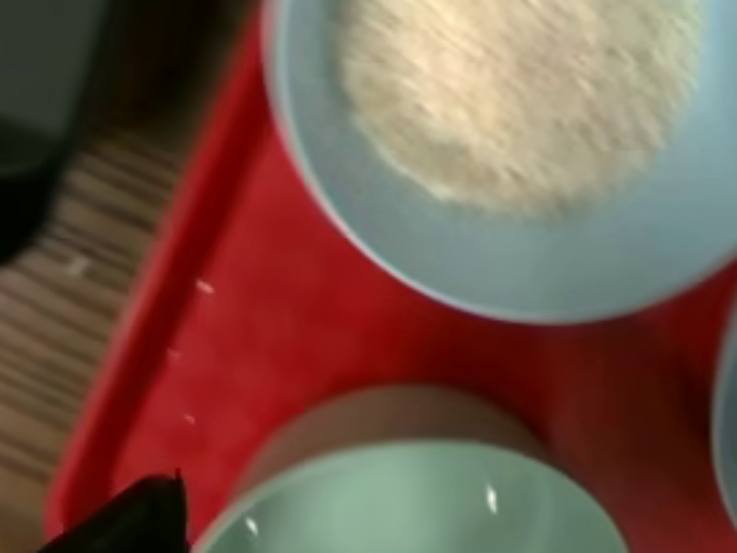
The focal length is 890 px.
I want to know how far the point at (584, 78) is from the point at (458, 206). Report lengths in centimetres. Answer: 4.4 cm
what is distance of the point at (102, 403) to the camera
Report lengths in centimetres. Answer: 24.0 cm
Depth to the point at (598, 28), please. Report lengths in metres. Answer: 0.205 m
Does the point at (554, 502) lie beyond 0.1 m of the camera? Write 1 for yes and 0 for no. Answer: 1
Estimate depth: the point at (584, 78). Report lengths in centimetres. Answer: 20.7 cm
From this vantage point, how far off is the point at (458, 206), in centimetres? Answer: 22.1 cm
